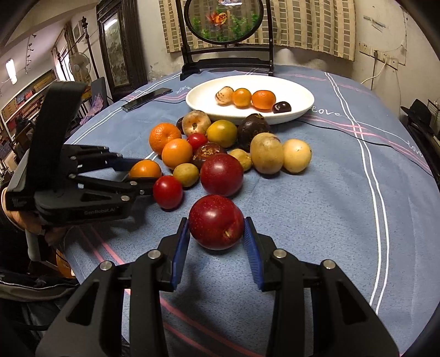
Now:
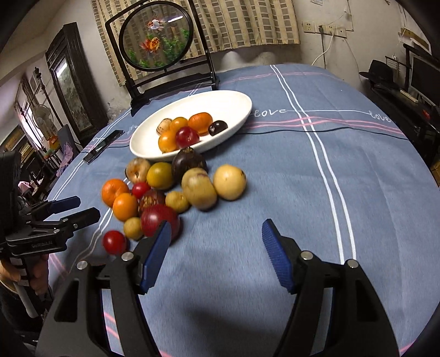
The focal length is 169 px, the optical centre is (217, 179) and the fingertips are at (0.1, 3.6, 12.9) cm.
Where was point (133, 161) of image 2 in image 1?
[193, 113]
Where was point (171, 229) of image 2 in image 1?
[236, 183]
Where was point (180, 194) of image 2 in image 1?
[246, 153]
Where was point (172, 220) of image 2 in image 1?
[238, 174]
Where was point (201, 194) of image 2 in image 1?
[274, 156]
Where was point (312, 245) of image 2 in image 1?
[359, 231]
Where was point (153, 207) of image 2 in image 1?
[219, 157]
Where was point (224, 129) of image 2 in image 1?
[289, 111]
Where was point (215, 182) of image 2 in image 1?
[285, 150]
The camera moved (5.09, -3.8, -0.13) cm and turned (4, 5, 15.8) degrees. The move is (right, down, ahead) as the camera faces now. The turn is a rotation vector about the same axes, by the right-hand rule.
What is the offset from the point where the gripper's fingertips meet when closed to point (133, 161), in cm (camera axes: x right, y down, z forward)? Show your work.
Match in image 1: (193, 113)
Lens distortion: too large to triangulate
Depth by eye ≈ 23.3 cm
Right of the camera ≈ -12.7 cm
Down from the camera ≈ -2.7 cm
Offset = (right, down, depth) − fingertips = (-12.7, -2.7, 23.3) − (0.1, 3.6, 12.9) = (-12.8, -6.3, 10.4) cm
Between the fingers? no
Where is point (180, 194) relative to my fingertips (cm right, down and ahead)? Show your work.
Match in image 1: (246, 153)
Lens distortion: small
With the camera's turn undone = (246, 153) rotated by (-4, -5, -15.8) degrees = (225, 160)
Shift in x = 225 − 180 = 45 px
Pixels from centre = 225 − 217 = 8 px
Depth = (focal length × move right − pixels from centre × move ahead) / shift = (169 × 5.09 − 8 × (-0.13)) / 45 = (860.21 − (-1.04)) / 45 = 861.25 / 45 = 19.1 cm
Right of the camera = (x − centre x) × depth / focal length = (180 − 217) × 19.1 / 169 = -4.2 cm
Down from the camera = (y − centre y) × depth / focal length = (194 − 179) × 19.1 / 169 = 1.7 cm
Offset = (right, down, depth) − fingertips = (-4.2, 1.7, 19.1) − (0.1, 3.6, 12.9) = (-4.3, -1.9, 6.2) cm
Between the fingers? no
